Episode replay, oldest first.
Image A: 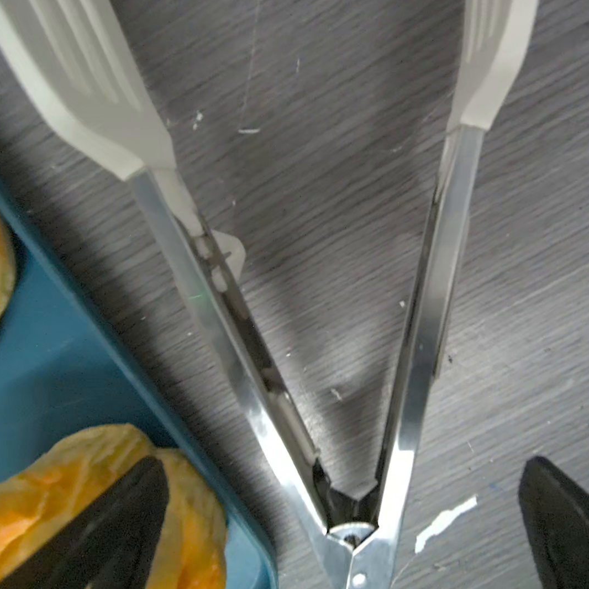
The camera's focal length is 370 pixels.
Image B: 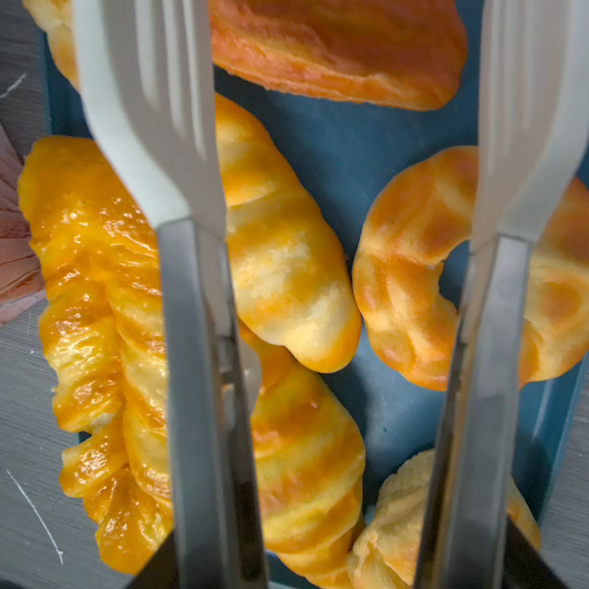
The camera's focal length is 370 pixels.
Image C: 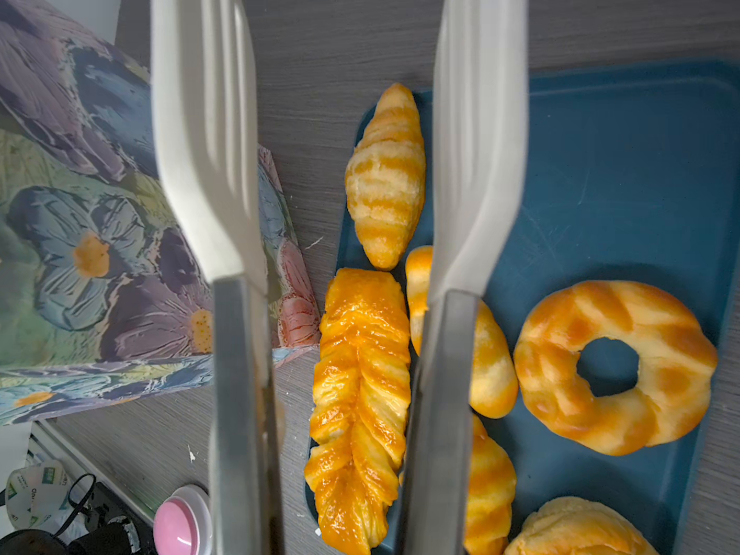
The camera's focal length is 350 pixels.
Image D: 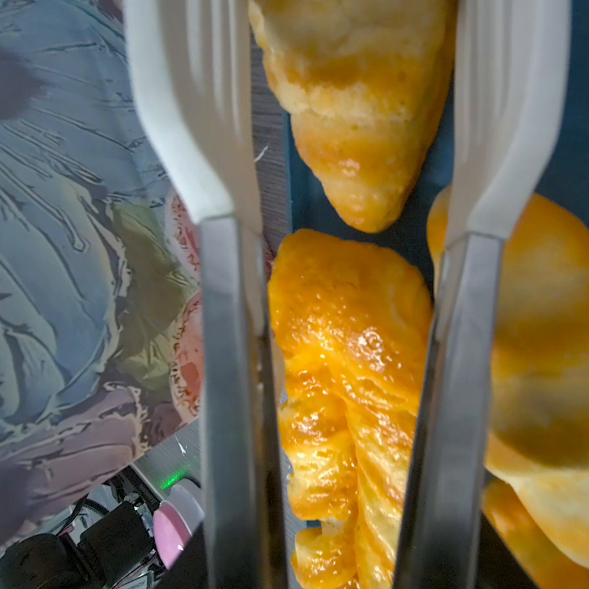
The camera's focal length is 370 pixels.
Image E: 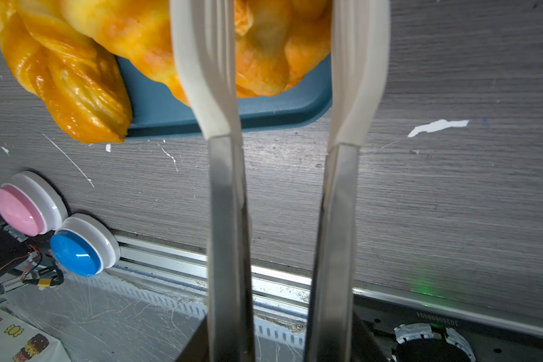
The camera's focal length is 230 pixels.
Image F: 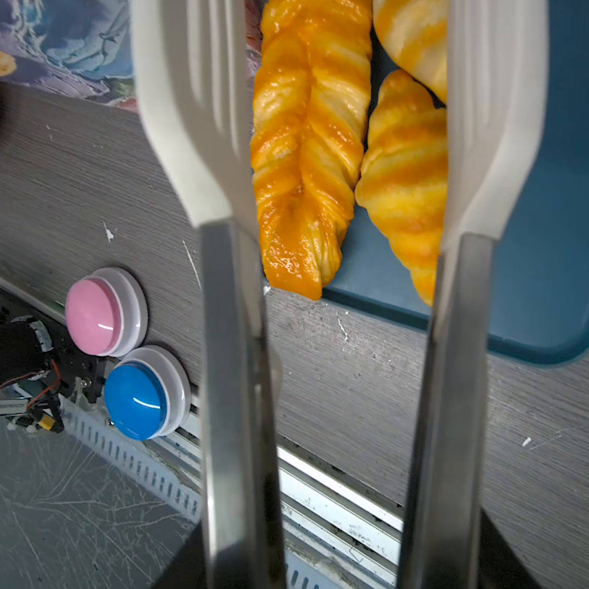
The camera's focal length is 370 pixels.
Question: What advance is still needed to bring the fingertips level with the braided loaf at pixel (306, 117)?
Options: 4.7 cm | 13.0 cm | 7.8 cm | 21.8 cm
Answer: 21.8 cm

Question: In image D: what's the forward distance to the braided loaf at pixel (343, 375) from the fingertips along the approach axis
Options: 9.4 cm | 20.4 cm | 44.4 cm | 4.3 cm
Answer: 4.3 cm

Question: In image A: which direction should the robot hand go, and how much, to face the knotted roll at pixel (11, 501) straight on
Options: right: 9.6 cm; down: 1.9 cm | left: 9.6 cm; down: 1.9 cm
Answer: left: 9.6 cm; down: 1.9 cm

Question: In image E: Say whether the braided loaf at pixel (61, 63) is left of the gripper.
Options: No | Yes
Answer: Yes

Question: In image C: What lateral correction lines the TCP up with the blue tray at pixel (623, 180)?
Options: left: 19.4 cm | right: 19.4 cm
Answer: right: 19.4 cm

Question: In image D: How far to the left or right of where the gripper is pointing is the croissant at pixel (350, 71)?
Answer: right: 0.3 cm

